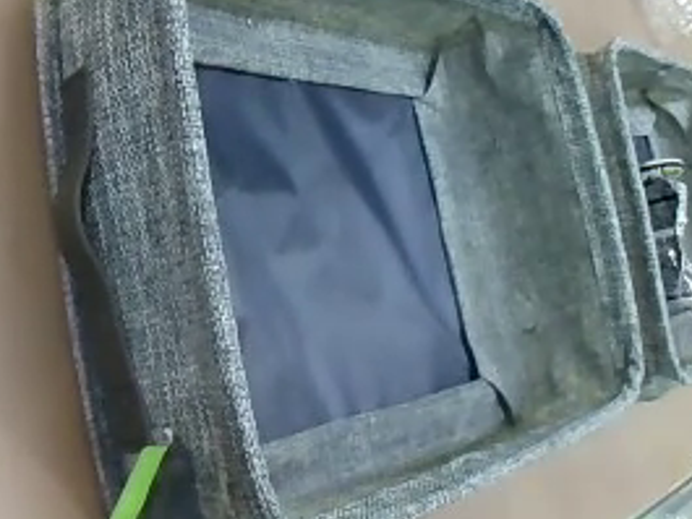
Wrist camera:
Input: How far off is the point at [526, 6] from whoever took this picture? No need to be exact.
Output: 48 cm
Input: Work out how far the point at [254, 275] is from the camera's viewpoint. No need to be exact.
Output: 40 cm
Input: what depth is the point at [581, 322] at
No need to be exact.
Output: 50 cm
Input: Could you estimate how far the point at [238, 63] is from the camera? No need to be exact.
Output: 41 cm
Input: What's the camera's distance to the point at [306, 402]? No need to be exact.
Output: 40 cm
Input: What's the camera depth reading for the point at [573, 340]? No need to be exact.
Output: 50 cm
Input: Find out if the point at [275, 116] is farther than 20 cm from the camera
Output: Yep
